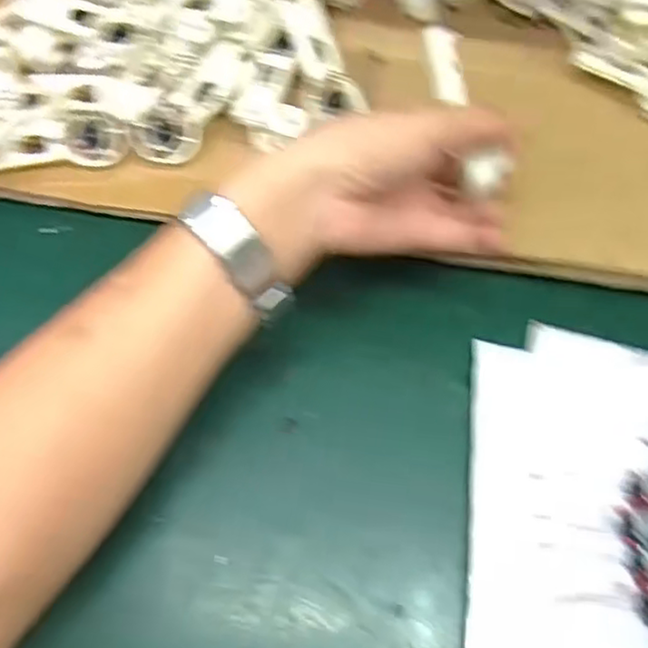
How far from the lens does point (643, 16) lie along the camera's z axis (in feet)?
1.54

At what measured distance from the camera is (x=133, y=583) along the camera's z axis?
334mm

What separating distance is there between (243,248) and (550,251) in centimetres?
21.5

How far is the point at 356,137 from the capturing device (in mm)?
313

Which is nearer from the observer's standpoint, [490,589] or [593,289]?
[490,589]

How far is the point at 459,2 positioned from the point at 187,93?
26.9 centimetres

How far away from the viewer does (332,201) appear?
0.33 metres

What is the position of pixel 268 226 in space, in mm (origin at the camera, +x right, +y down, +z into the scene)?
(-27, -47, 320)

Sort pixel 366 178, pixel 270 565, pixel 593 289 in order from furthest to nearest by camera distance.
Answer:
pixel 593 289 > pixel 270 565 > pixel 366 178

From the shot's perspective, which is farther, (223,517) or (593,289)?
(593,289)

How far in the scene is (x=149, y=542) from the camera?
1.136 feet

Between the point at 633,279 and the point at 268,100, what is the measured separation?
266 millimetres

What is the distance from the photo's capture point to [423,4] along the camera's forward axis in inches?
22.00

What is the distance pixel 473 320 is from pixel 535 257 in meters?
0.06

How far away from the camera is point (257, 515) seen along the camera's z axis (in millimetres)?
370

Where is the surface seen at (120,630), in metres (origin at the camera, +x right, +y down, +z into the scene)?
(-0.099, 0.149, 0.323)

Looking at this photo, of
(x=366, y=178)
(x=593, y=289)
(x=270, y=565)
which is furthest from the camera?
(x=593, y=289)

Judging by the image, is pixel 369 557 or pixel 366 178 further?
pixel 369 557

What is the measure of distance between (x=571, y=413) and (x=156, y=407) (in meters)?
0.24

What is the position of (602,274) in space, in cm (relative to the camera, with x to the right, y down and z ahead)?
(17.8, -3.2, 42.6)

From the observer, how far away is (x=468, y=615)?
33.4 centimetres

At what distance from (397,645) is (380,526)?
0.06m

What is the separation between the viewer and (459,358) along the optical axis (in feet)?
1.34
